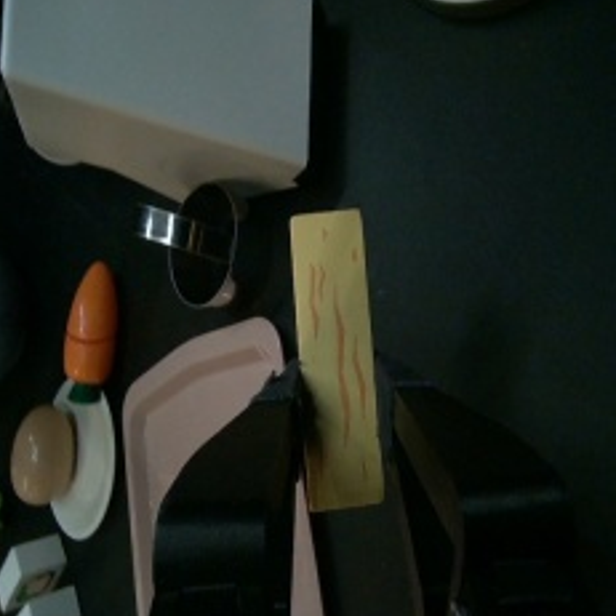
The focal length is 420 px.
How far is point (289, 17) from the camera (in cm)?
21.6
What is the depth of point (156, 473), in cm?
29.7
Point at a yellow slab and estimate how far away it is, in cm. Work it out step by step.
Position in the image: (329, 249)
Endpoints: (301, 363), (371, 358)
Apparent size = sqrt((371 - 301)^2 + (363 - 358)^2) = 70 px
Physical size: about 2.1 cm
Distance = focal length * physical size / apparent size = 420 * 2.1 / 70 = 12.6 cm
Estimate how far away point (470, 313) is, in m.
0.193
